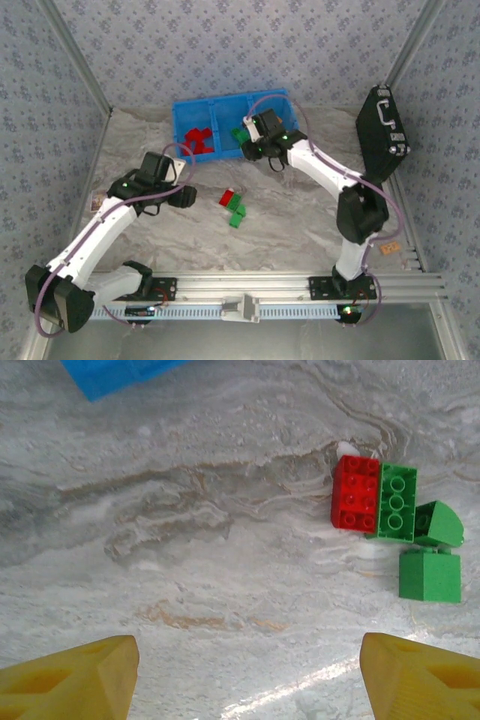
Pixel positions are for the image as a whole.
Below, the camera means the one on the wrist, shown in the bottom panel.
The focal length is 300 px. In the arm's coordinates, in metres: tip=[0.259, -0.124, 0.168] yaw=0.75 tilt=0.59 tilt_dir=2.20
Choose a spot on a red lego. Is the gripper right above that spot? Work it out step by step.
Red lego: at (356, 494)
Going straight down, the gripper lands at: (233, 609)
Error right in the image ≈ 0.101 m
Error up in the image ≈ 0.094 m
Image right, in the arm's axes = (cos(yaw), sin(yaw)) = (cos(0.75), sin(0.75)) = (0.732, 0.682)
Image up, in the arm's axes = (-sin(yaw), cos(yaw)) = (-0.682, 0.732)
Move = error right · image right + error up · image up = 0.101 · (0.732, 0.682) + 0.094 · (-0.682, 0.732) = (0.010, 0.138) m
Target = tip + move = (0.259, -0.124) + (0.010, 0.138) = (0.269, 0.014) m
Length of the move = √(0.010² + 0.138²) = 0.138 m
Lined up (within 0.02 m)? 0.138 ≥ 0.02, so no
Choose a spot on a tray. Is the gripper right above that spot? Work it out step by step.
Tray: at (113, 375)
Going straight down, the gripper lands at: (233, 609)
Error right in the image ≈ -0.090 m
Error up in the image ≈ 0.172 m
Image right, in the arm's axes = (cos(yaw), sin(yaw)) = (cos(0.75), sin(0.75)) = (0.732, 0.682)
Image up, in the arm's axes = (-sin(yaw), cos(yaw)) = (-0.682, 0.732)
Move = error right · image right + error up · image up = -0.090 · (0.732, 0.682) + 0.172 · (-0.682, 0.732) = (-0.183, 0.065) m
Target = tip + move = (0.259, -0.124) + (-0.183, 0.065) = (0.076, -0.059) m
Length of the move = √((-0.183)² + 0.065²) = 0.194 m
Lined up (within 0.02 m)? 0.194 ≥ 0.02, so no
